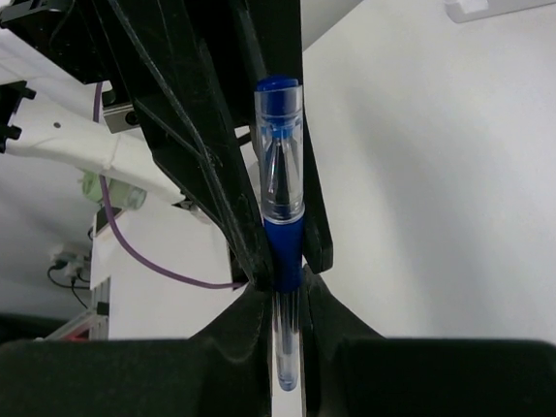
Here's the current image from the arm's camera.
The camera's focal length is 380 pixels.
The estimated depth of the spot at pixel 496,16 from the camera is 47.1 centimetres.
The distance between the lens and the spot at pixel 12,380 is 3.2 centimetres.
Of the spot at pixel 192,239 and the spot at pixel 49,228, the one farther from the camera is the spot at pixel 49,228.
